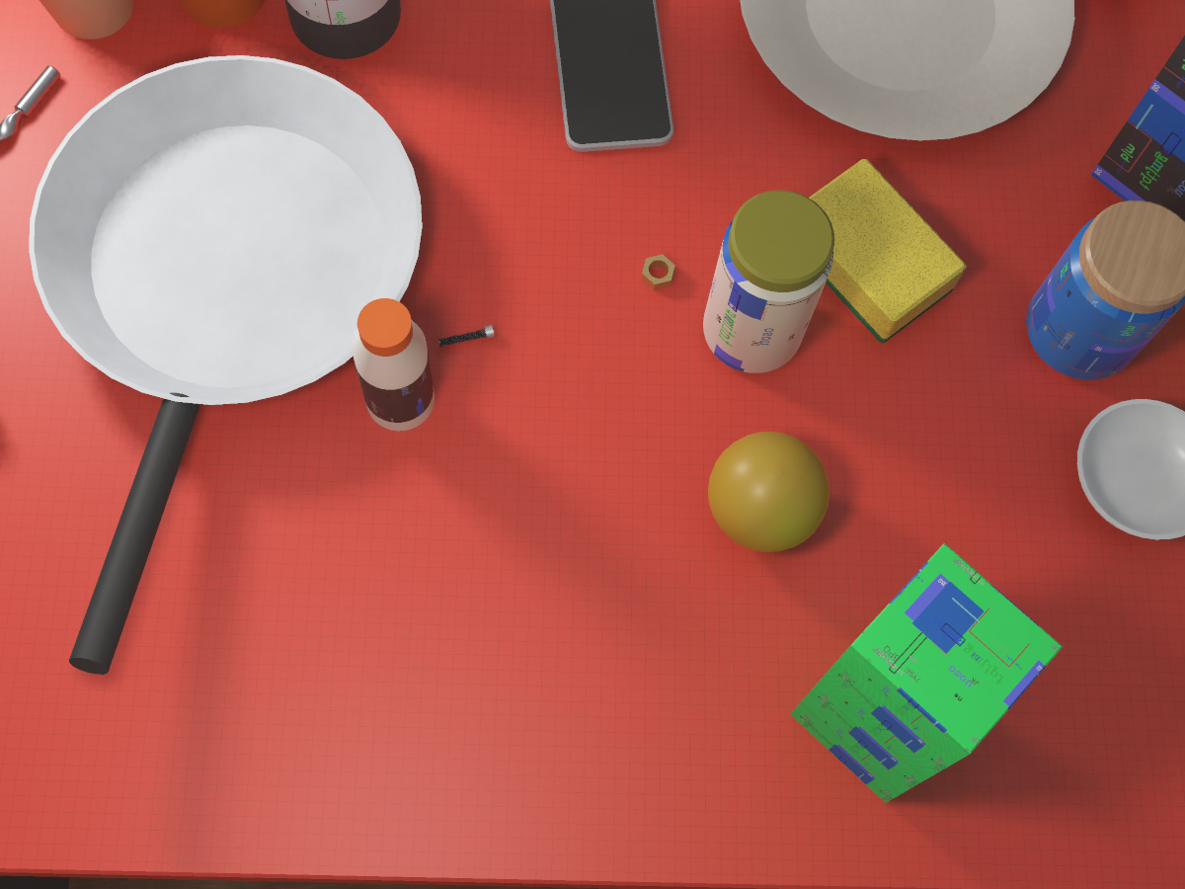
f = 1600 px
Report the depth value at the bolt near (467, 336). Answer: approx. 100.7cm
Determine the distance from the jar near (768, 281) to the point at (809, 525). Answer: approx. 14.6cm
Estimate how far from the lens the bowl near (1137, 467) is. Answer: approx. 99.7cm
